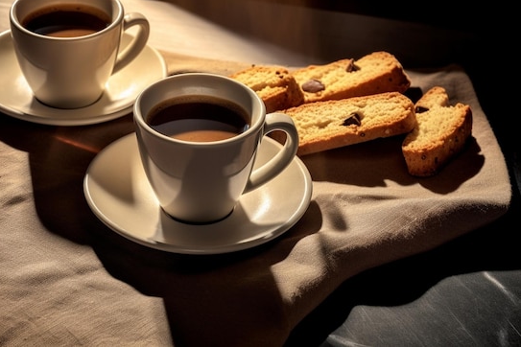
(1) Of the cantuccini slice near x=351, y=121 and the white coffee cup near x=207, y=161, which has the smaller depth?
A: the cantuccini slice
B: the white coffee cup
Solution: B
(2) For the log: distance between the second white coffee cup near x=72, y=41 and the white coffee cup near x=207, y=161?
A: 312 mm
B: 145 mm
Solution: B
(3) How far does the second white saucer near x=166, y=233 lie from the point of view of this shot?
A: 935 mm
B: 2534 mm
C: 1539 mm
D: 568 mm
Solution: D
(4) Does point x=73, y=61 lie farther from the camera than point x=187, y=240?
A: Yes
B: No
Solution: A
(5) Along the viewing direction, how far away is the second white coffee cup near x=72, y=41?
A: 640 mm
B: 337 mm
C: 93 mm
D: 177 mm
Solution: A
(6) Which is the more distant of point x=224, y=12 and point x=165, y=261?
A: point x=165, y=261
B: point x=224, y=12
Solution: B
